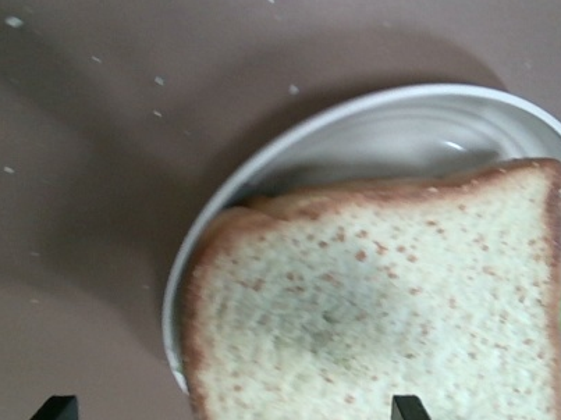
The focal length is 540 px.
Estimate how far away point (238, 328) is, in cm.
21.3
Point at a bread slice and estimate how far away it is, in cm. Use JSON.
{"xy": [338, 298], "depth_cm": 21.1}
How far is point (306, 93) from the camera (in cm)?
20.7
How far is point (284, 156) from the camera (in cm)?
20.7
